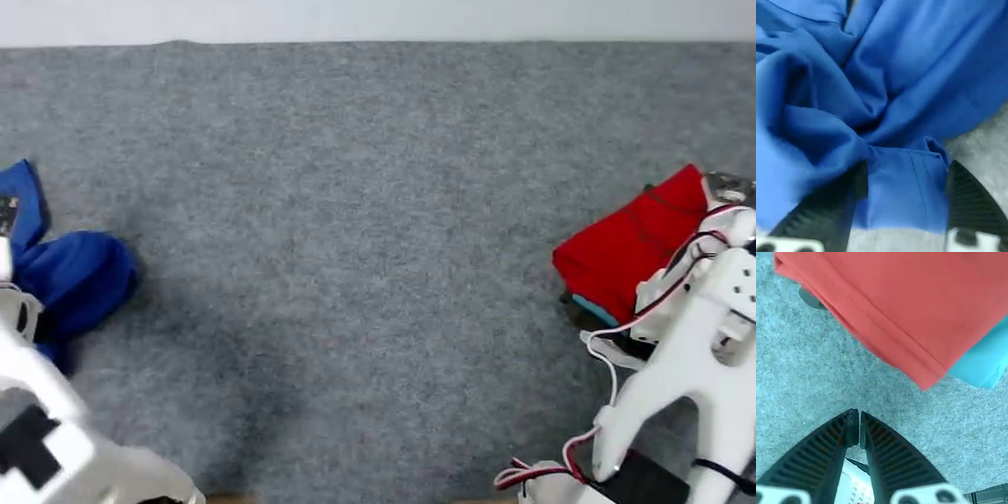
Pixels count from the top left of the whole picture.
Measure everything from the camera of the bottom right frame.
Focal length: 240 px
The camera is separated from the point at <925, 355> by 12.9 centimetres.
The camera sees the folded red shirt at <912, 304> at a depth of 12.5 centimetres.
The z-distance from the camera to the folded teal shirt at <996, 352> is 13.8 centimetres.
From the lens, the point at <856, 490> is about 26.3 centimetres away.
